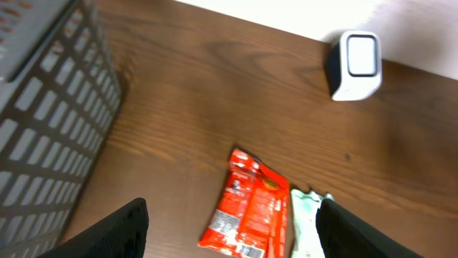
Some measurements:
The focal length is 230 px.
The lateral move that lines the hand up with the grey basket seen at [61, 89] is 15.4 cm left.
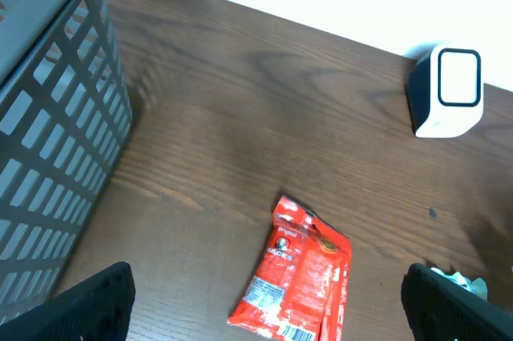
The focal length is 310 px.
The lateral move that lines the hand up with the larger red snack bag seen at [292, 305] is 3.2 cm right.
